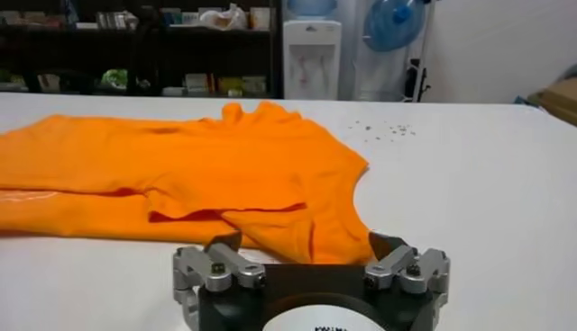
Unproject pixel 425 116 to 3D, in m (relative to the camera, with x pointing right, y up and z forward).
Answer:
(0.240, 0.090, 0.529)

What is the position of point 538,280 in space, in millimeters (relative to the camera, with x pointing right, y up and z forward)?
(185, -85, 219)

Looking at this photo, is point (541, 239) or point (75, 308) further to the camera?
point (541, 239)

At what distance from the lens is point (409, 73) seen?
71.49 inches

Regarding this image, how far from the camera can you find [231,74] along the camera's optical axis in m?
1.930

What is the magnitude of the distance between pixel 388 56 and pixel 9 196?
193.3 cm

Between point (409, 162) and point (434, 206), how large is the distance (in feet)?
0.311

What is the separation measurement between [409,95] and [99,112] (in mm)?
1709

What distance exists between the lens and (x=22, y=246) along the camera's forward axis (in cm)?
25.3

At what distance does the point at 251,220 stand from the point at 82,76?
1.742 meters

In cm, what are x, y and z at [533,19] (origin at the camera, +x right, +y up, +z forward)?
(141.5, 86.4, 171.8)

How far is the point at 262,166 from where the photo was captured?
0.367m

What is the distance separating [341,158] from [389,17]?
1272 millimetres

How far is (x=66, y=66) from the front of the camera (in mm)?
1968

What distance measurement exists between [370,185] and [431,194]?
0.064m

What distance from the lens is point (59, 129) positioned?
1.564 ft

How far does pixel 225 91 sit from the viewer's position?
75.44 inches

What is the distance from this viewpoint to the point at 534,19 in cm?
171.7

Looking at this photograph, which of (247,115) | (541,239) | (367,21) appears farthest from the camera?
(367,21)

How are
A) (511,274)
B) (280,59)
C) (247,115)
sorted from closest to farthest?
(511,274) < (247,115) < (280,59)

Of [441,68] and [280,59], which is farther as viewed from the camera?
[441,68]

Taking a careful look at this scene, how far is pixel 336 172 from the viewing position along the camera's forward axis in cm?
35.3

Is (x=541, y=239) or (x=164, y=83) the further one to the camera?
(x=164, y=83)
